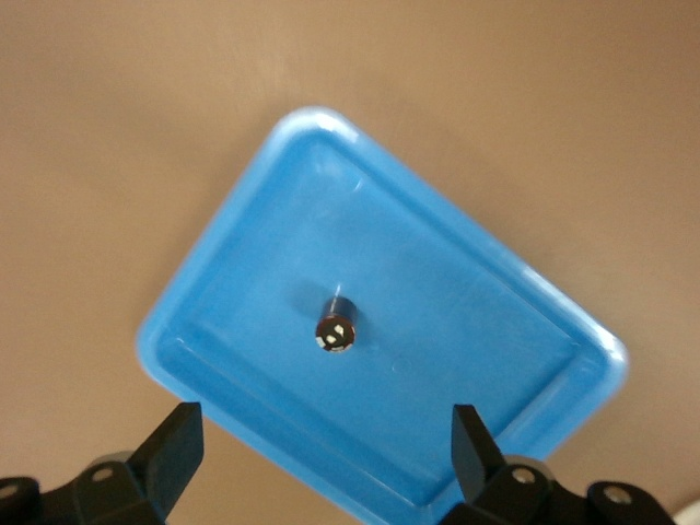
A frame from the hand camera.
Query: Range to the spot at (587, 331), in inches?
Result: 12.8 in
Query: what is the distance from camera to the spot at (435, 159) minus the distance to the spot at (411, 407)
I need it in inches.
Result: -2.1 in
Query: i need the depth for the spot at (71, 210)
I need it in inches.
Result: 13.7 in
